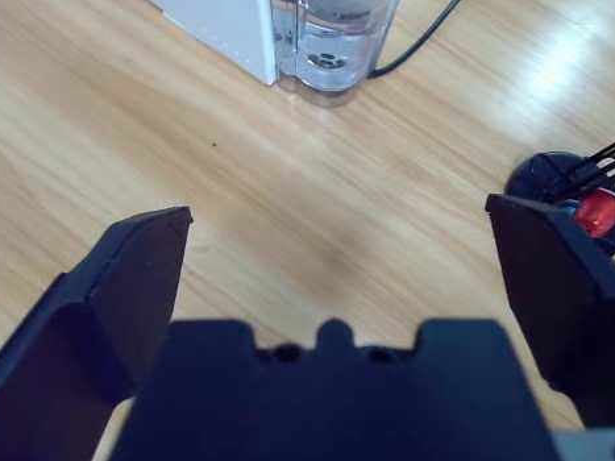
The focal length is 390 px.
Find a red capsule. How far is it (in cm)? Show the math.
Position in the image: (598, 212)
Edge pixels: (586, 195), (614, 227)
Apparent size = √((614 - 586)² + (227 - 195)²) = 43 px
Physical size ≈ 2.9 cm
Depth = focal length · physical size / apparent size = 390 · 2.9 / 43 = 26.3 cm
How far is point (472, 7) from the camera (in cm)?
40.4
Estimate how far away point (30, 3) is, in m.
0.356
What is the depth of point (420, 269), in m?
0.329
